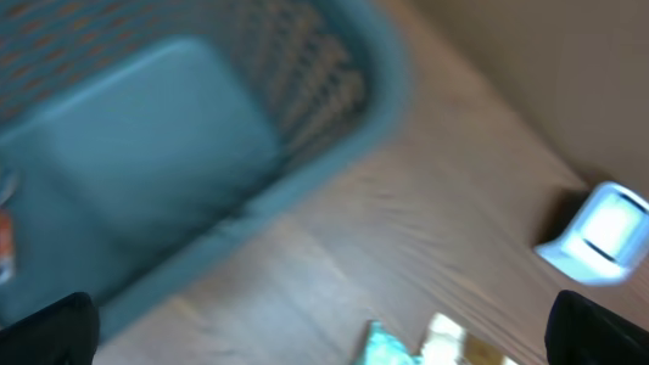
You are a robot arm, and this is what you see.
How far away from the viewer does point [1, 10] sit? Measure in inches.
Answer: 13.3 in
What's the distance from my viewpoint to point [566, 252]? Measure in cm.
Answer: 54.4 cm
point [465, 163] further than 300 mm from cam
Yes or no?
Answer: yes
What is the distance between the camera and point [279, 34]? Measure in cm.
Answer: 35.5 cm
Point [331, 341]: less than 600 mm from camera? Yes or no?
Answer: yes
